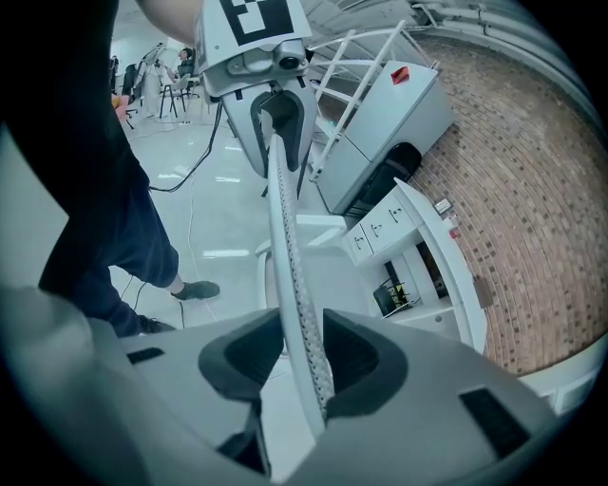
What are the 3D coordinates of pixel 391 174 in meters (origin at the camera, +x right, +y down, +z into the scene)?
(0.763, -0.572, 1.045)

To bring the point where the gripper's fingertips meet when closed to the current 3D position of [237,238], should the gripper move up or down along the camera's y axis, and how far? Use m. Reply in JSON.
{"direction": "up", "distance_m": 0.069}

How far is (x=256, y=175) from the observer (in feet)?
4.49

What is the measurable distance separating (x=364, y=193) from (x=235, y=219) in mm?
1086

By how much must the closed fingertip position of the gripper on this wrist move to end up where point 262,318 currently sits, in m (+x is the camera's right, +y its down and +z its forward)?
(-0.020, 0.000, -0.017)

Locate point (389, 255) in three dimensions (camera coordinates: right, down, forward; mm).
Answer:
(766, 132, 1155)

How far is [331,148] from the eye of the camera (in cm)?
137.1

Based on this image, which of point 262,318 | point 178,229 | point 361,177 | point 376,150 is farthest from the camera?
point 361,177

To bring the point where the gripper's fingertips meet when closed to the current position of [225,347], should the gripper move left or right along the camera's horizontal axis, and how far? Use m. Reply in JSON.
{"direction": "left", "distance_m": 0.026}

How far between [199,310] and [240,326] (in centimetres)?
85.0

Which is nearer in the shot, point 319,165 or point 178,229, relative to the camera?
point 178,229

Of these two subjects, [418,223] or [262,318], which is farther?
[418,223]

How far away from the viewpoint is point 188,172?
105.2cm

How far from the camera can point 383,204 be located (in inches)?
37.26

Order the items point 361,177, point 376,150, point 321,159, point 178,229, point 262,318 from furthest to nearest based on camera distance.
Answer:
point 321,159 > point 361,177 > point 376,150 > point 178,229 > point 262,318

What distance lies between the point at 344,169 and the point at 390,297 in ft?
4.16

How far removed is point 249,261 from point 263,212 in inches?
17.97

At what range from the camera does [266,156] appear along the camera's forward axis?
14.3 centimetres

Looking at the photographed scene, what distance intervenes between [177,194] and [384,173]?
170.4 cm

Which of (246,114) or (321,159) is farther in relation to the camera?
(321,159)

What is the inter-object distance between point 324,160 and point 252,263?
4.404 ft

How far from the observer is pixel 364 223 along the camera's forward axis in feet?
3.64

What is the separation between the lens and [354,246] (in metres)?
1.19

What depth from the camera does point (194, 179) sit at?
1.04m

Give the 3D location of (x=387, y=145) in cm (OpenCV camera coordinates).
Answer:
(61.8, -69.8, 84.4)

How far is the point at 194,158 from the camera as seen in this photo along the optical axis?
117.1 cm

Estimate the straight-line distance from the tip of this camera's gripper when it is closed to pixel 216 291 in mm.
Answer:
809
